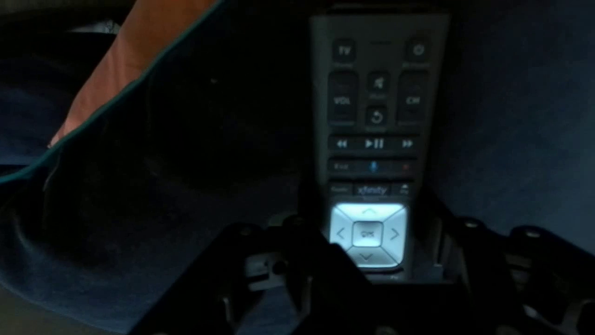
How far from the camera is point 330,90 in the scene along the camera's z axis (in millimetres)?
134

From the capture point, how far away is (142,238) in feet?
0.593

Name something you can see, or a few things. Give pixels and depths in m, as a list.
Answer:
- remote control (377,139): 0.141 m

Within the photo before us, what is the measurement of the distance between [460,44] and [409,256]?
0.321ft

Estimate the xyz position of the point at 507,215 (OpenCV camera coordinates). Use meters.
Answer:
(0.108, 0.024, 0.178)

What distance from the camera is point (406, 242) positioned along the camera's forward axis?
0.515ft

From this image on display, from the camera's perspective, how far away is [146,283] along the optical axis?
0.185 meters

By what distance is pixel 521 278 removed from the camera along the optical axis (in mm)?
115

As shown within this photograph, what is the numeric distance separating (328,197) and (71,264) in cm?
14.2

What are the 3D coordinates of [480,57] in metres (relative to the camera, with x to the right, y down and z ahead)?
(0.079, -0.048, 0.149)

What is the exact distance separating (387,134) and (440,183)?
0.051 meters

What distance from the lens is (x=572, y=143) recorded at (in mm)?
170

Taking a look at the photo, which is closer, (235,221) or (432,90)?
(432,90)

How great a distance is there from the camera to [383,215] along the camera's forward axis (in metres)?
0.151

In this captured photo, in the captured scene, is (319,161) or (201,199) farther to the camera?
(201,199)

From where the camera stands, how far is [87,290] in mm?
188

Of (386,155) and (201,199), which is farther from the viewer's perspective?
(201,199)
